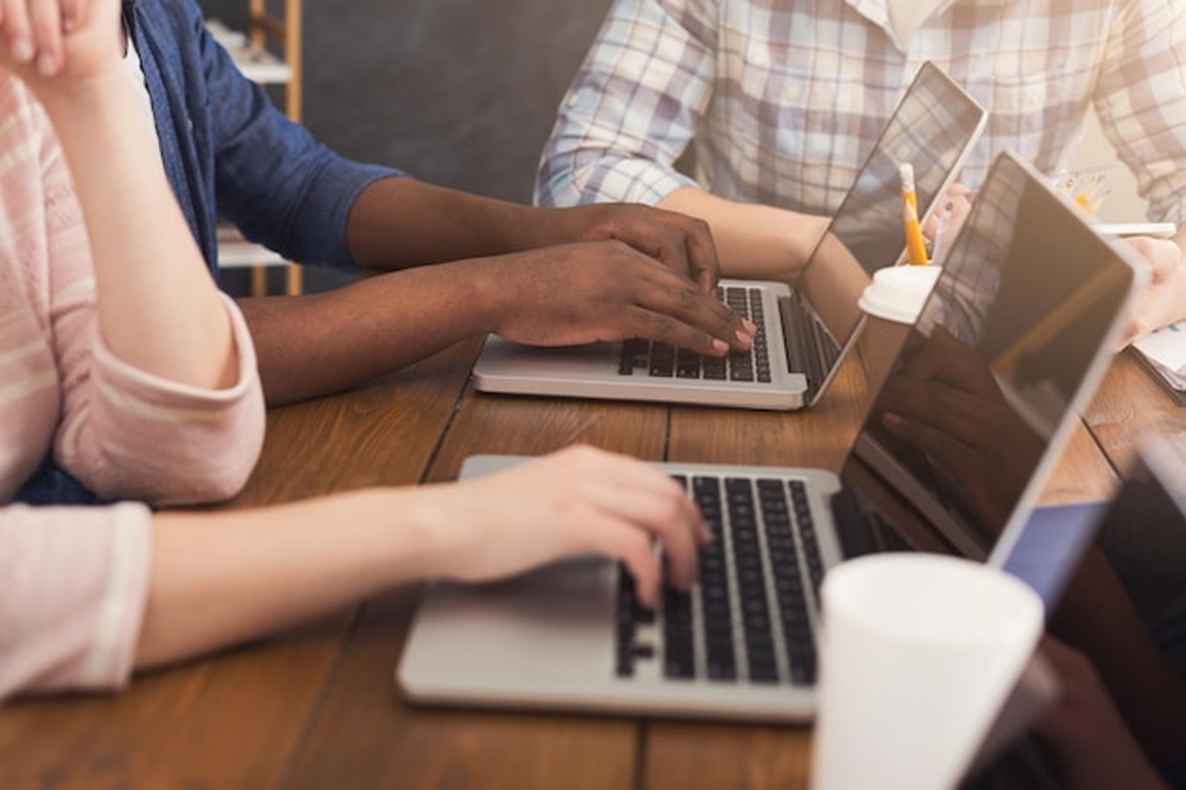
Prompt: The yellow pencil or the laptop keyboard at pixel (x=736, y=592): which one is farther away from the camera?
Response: the yellow pencil

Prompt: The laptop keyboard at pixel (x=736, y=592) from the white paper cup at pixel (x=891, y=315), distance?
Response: 1.4 ft

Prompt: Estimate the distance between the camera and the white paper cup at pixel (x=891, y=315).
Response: 5.1 ft

